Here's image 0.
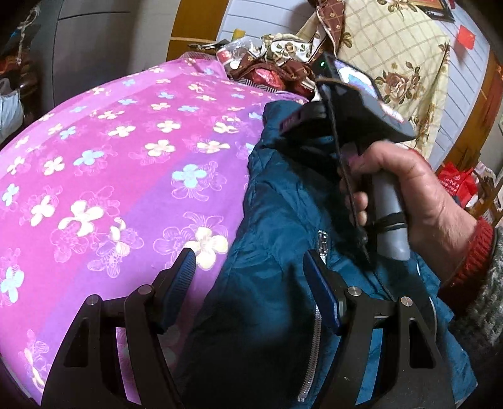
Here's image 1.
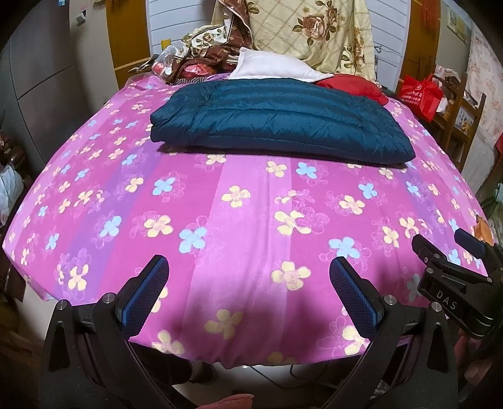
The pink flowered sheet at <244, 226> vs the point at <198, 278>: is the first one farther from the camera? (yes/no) yes
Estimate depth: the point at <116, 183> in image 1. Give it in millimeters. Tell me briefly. The depth is 300 millimetres.
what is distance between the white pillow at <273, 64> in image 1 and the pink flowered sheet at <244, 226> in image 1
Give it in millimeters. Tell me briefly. Around 758 millimetres, point to point.
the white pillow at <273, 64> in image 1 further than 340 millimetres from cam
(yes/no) yes
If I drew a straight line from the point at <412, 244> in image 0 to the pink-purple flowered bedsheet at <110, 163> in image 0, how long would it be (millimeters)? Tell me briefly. approx 309 millimetres
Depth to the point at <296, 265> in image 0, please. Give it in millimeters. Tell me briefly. Approximately 143 millimetres.
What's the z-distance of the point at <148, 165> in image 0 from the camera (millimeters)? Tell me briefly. That's 200 millimetres.
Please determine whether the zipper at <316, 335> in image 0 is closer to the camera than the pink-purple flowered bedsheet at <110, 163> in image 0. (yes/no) yes
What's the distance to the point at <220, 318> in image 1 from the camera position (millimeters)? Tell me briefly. It's 174 millimetres away.
